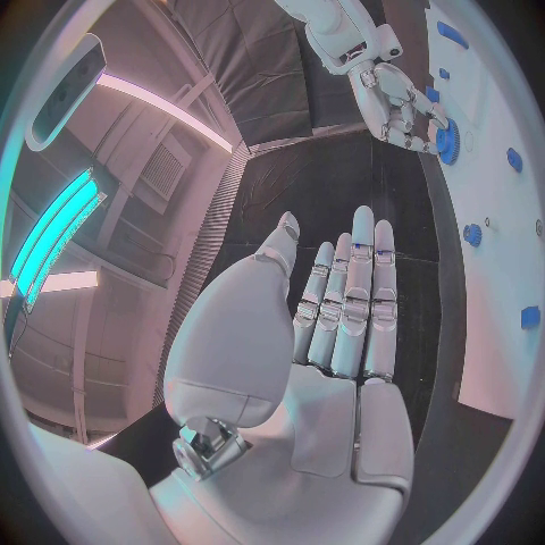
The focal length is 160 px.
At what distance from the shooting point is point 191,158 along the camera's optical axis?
1.753 meters

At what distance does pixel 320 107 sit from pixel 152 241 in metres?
2.043

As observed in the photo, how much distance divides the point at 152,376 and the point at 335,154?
8.299 ft

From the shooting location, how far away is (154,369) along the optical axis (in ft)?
4.531

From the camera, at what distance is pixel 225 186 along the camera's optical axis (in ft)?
4.932

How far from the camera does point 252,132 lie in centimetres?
109.3

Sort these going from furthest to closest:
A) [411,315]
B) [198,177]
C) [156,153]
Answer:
1. [198,177]
2. [156,153]
3. [411,315]

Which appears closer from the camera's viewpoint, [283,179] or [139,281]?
[283,179]

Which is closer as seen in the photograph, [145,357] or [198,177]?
[145,357]

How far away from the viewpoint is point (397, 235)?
578 mm

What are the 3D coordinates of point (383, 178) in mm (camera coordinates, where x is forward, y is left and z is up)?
(662, -602, 428)

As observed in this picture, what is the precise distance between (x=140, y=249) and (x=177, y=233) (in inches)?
19.68

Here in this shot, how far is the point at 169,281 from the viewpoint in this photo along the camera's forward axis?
158.6 centimetres

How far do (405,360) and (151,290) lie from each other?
2263mm

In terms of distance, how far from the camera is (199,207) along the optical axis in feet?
5.887

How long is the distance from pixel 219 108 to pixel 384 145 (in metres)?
2.472

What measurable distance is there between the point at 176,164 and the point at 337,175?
6.525 feet

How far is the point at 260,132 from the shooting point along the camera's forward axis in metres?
1.077

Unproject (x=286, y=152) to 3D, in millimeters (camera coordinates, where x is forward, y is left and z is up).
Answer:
(1096, -97, 798)

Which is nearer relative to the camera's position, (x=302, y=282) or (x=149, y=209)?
(x=302, y=282)

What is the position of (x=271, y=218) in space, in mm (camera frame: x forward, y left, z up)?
(988, 18, 300)

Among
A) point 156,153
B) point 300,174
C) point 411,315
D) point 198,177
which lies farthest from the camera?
point 198,177

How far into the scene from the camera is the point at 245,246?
1.052 metres
